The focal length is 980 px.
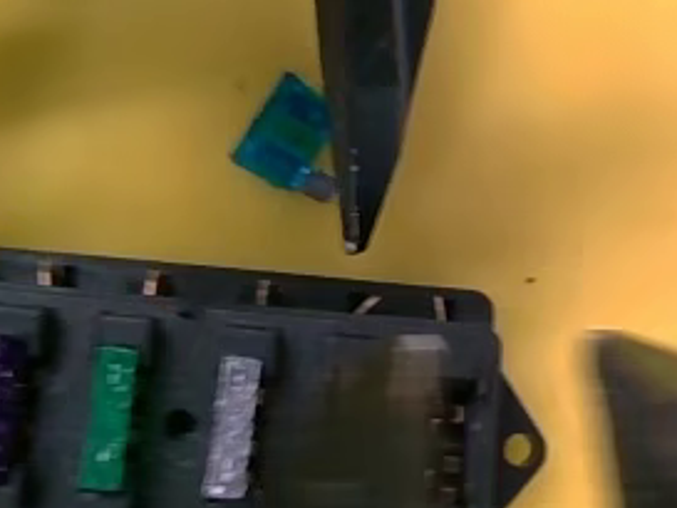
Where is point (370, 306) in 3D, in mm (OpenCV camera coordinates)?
(6, 8, 159)

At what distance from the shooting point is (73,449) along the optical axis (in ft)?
0.483

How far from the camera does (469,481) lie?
143 millimetres

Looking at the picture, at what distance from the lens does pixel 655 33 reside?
18.7 cm

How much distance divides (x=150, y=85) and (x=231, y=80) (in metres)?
0.015

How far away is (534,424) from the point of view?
6.53 inches

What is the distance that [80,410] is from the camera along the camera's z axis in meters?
0.148

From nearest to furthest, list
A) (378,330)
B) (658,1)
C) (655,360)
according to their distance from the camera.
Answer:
(655,360)
(378,330)
(658,1)

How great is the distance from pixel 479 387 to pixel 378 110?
44 millimetres

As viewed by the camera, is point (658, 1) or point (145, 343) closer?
point (145, 343)

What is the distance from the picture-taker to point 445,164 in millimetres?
181

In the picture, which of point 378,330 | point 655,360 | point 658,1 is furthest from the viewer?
point 658,1

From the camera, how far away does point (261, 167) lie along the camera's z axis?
17.4 cm

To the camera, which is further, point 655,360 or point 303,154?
point 303,154

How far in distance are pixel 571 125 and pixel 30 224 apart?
99 millimetres

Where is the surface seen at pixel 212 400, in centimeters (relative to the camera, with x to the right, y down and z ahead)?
(-1.8, 2.2, 14.7)

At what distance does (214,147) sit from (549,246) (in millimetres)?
63

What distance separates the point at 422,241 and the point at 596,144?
3.8 cm

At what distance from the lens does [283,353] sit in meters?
0.147

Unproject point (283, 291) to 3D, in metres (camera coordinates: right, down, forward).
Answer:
(-0.008, 0.006, 0.161)

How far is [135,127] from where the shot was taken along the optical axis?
0.592 feet

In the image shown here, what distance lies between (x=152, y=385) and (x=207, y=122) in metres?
0.054

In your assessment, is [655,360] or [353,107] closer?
[655,360]
